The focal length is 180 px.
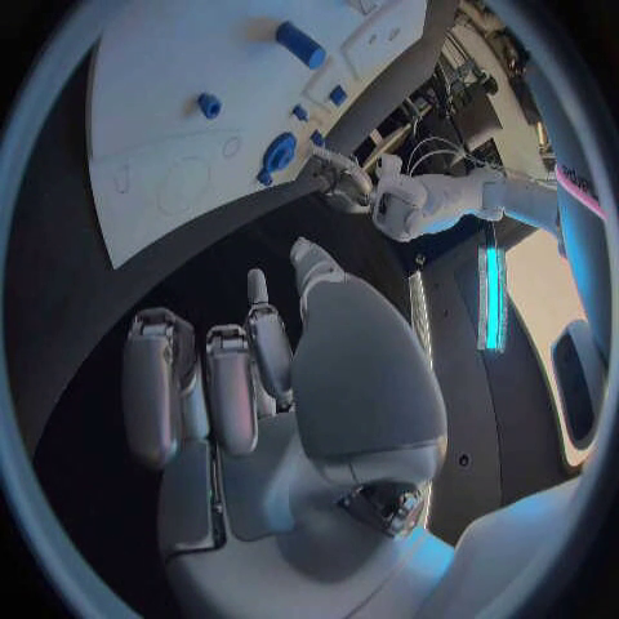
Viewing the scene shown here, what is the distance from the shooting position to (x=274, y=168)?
0.234 m

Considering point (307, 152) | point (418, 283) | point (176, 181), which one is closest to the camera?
point (176, 181)

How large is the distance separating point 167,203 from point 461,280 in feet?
9.124

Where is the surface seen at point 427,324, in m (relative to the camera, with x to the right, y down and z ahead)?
(1.597, 0.152, 1.935)

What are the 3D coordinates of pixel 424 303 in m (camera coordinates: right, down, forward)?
(1.693, -0.069, 2.113)

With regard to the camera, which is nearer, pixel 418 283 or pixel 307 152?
pixel 307 152

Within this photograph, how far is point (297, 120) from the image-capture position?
0.638 ft

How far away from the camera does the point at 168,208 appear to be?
0.138 meters

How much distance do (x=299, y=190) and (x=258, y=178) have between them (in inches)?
12.68

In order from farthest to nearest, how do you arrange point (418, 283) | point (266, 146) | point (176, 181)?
point (418, 283) > point (266, 146) > point (176, 181)

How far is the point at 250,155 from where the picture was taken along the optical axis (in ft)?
0.620

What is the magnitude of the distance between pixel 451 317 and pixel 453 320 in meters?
0.038

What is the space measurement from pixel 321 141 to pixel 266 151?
4.83 inches

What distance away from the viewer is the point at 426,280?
229.0 cm

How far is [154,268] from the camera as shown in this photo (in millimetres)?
191

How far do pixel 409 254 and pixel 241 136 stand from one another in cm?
291.7

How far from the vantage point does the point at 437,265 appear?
7.332ft

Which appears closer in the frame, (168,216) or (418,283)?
(168,216)

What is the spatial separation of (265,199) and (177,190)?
26.8 cm

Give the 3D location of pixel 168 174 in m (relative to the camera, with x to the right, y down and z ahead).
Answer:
(-0.122, -0.097, 0.109)

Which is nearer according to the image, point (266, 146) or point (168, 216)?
point (168, 216)

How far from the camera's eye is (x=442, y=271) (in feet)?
6.867

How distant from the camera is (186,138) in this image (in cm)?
9.7
